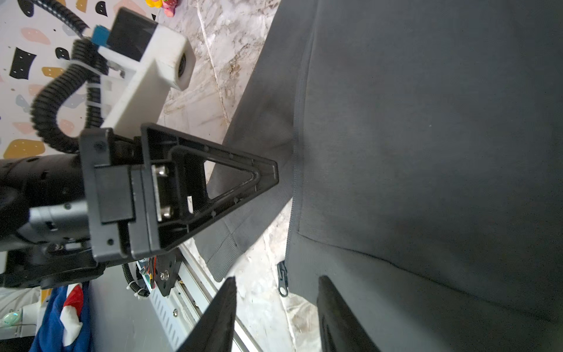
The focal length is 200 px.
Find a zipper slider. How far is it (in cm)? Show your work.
Location: (282, 272)
Edges: (281, 261), (283, 297)
Span in pixels = √((283 - 281)² + (297 - 261)²) = 36 px
True span ≈ 3.2 cm
Depth = focal length · true span / span in pixels = 200 · 3.2 / 36 = 17.8 cm
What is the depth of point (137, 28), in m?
0.131
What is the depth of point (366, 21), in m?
0.147
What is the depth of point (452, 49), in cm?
11.5
